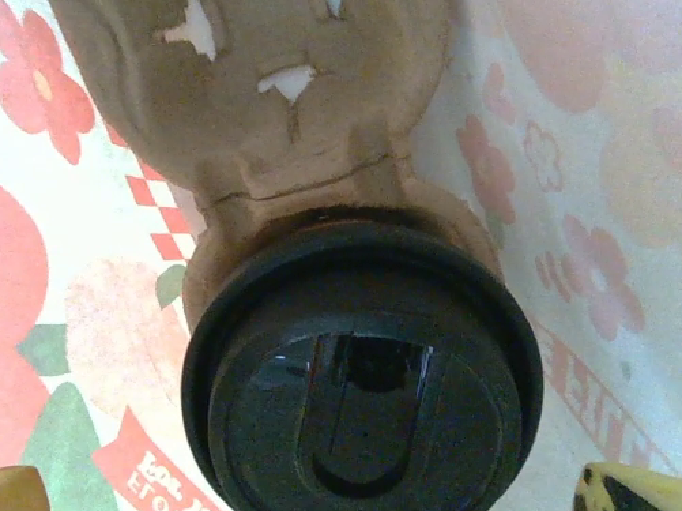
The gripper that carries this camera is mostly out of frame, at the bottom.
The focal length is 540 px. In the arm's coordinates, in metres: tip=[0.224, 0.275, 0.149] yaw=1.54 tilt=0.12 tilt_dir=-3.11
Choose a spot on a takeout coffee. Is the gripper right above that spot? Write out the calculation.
Takeout coffee: pixel (364, 390)
Where the gripper would land: (309, 406)
Error right in the image ≈ 0.012 m
Error up in the image ≈ 0.004 m
Image right, in the arm's axes = (cos(yaw), sin(yaw)) = (cos(1.54), sin(1.54)) = (0.031, 1.000)
Image up, in the arm's axes = (-sin(yaw), cos(yaw)) = (-1.000, 0.031)
Move = error right × image right + error up × image up = 0.012 × (0.031, 1.000) + 0.004 × (-1.000, 0.031) = (-0.004, 0.012) m
Goal = tip + move = (0.224, 0.275) + (-0.004, 0.012) = (0.220, 0.287) m
Length of the move = √((-0.004)² + 0.012²) = 0.013 m
Lined up (within 0.02 m)? 0.013 < 0.02, so yes
